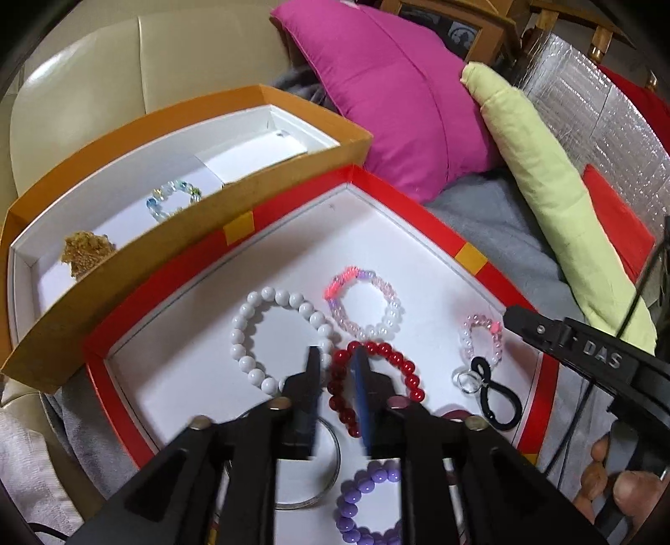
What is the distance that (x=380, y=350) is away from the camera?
0.151 meters

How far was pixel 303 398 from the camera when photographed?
0.274 ft

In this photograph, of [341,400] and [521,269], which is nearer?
[341,400]

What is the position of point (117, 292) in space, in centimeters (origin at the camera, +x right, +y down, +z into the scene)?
(-12.6, 0.3, 11.0)

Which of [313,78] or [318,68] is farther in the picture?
[313,78]

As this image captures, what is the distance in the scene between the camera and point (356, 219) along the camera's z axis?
0.217 m

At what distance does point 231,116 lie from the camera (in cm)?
21.9

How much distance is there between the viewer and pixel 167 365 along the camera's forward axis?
0.412 ft

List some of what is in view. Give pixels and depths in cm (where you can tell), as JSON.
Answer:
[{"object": "red bracelet", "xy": [377, 377]}, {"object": "red tray", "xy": [419, 210], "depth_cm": 20.6}]

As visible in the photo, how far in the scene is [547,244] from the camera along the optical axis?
308 mm

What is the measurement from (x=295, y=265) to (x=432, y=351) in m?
0.112

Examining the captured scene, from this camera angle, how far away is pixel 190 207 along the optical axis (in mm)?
124

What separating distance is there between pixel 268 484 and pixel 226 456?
0.023 meters

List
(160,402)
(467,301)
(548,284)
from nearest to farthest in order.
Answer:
(160,402) < (467,301) < (548,284)

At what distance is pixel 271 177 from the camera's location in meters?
0.159

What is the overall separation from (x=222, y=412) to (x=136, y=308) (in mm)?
83

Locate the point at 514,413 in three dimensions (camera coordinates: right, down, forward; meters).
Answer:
(0.138, 0.096, 0.143)

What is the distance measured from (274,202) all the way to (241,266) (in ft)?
0.172
